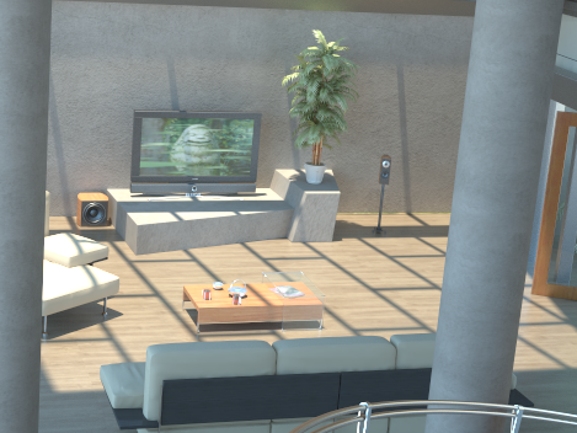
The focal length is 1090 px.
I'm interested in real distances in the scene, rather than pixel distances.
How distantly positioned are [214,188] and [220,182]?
0.41 ft

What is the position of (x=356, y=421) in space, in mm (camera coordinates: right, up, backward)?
(215, -661, -3602)

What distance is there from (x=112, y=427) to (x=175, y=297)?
9.52ft

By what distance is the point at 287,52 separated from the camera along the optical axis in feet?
44.5

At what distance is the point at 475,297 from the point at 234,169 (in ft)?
27.2

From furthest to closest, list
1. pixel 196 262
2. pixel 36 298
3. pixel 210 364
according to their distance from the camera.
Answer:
pixel 196 262 → pixel 210 364 → pixel 36 298

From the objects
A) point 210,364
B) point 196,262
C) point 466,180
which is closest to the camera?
point 466,180

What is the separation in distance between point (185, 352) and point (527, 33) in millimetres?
3347

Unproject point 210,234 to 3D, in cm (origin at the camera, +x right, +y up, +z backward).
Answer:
(-89, -20, -1251)

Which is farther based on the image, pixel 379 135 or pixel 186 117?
pixel 379 135

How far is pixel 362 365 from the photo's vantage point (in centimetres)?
765

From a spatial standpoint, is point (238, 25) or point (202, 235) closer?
point (202, 235)

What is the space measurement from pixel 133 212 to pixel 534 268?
4422 millimetres

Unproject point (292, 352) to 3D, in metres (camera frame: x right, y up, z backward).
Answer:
(0.02, -0.92, -7.47)

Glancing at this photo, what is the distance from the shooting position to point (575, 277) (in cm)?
1182

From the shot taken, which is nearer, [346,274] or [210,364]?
[210,364]

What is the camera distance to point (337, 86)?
13.1 metres

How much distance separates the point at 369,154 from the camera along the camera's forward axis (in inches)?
564

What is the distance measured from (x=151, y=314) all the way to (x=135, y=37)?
13.2 ft

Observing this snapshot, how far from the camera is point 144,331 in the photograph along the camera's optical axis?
32.5ft

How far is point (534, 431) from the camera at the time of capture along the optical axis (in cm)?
872

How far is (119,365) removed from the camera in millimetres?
7734

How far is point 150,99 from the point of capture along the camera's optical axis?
43.2ft
